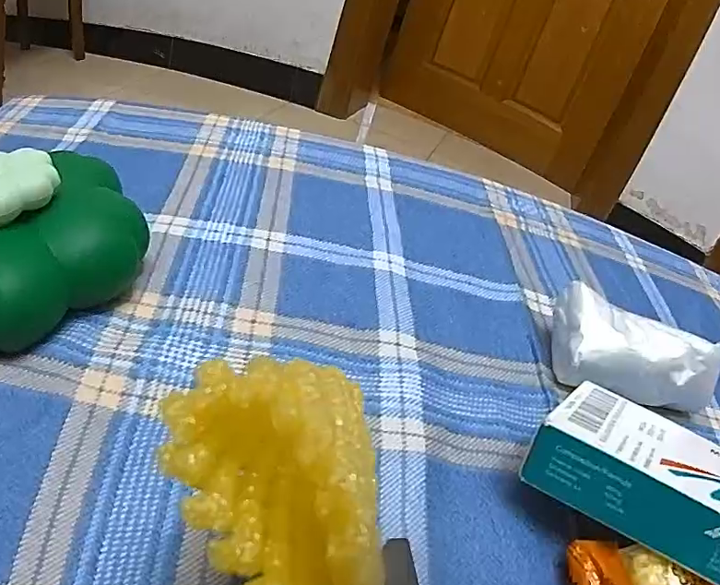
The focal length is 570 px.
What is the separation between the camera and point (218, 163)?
0.841ft

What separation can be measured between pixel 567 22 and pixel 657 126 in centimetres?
46.1

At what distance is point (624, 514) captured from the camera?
0.409 feet

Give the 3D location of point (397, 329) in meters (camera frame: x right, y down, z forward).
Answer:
(0.013, 0.013, 0.195)

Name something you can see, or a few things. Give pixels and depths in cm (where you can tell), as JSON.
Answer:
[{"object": "yellow foam fruit net", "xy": [295, 538]}, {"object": "green flower-shaped container", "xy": [10, 253], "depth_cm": 14.2}]

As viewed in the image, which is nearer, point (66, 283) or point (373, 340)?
point (66, 283)

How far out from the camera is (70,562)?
10.6 cm

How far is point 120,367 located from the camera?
0.500 feet

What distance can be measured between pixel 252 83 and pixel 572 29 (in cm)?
106.4

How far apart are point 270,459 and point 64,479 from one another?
0.242ft

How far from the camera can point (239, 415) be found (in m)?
0.084

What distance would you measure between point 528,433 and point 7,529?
6.07 inches

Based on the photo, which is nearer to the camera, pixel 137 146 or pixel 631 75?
pixel 137 146

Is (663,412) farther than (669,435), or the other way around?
(663,412)

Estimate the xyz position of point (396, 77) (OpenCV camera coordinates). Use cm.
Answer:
(13.3, -79.5, 198.1)

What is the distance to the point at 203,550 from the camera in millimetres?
117

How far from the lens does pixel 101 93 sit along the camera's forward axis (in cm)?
163.2

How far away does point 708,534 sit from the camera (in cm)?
11.1
